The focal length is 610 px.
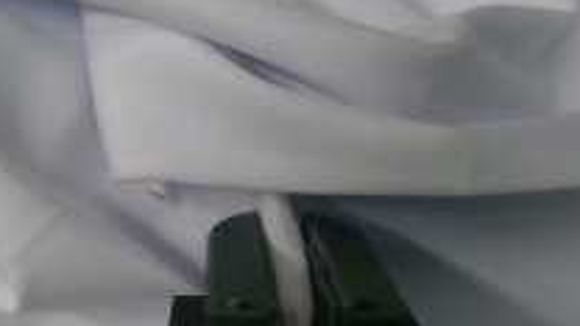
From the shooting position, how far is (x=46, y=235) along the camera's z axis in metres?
0.118

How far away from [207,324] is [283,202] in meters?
0.033

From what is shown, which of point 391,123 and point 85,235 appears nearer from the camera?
point 391,123

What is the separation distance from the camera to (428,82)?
0.109 meters

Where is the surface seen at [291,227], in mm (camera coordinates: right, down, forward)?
(0, 10, 97)

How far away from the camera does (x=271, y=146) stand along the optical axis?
10.0 centimetres

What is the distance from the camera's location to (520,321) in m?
0.111

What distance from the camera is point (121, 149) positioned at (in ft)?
0.355

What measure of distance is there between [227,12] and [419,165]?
1.56 inches

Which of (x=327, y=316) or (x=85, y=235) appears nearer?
(x=327, y=316)

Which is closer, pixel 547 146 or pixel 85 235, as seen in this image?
pixel 547 146

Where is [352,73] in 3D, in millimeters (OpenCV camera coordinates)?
(10, -15, 104)

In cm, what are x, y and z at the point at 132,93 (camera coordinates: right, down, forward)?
(-2.9, -1.3, 10.9)

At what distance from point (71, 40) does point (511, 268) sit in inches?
3.98

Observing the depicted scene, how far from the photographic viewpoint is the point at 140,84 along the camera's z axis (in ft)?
0.357

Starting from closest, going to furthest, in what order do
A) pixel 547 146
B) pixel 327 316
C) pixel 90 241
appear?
1. pixel 327 316
2. pixel 547 146
3. pixel 90 241

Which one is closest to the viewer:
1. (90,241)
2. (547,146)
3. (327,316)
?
(327,316)

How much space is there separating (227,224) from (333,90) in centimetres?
2.9

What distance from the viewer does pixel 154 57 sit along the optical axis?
4.28 inches

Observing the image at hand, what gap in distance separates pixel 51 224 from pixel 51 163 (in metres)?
0.019

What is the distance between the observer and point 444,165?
97 mm

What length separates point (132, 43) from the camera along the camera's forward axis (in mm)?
111

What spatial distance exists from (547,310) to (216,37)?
7.5 cm
